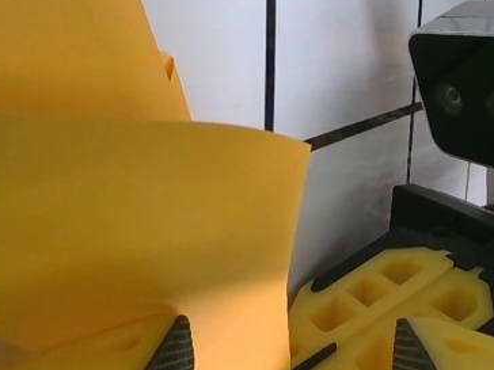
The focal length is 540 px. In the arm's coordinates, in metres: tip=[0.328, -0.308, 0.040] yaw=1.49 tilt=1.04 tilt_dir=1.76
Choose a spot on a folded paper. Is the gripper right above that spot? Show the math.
Folded paper: pixel (57, 224)
Where the gripper would land: (218, 314)
Offset right in the image ≈ -0.028 m
Offset up in the image ≈ 0.026 m
Image right, in the arm's axes = (cos(yaw), sin(yaw)) = (cos(1.49), sin(1.49)) = (0.081, 0.997)
Image up, in the arm's axes = (-sin(yaw), cos(yaw)) = (-0.997, 0.081)
Move = offset right × image right + offset up × image up = -0.028 × (0.081, 0.997) + 0.026 × (-0.997, 0.081) = (-0.028, -0.026) m
Goal = tip + move = (0.328, -0.308) + (-0.028, -0.026) = (0.300, -0.334) m
Length of the move = √((-0.028)² + (-0.026)²) = 0.038 m
Lined up (within 0.02 m)? 0.038 ≥ 0.02, so no
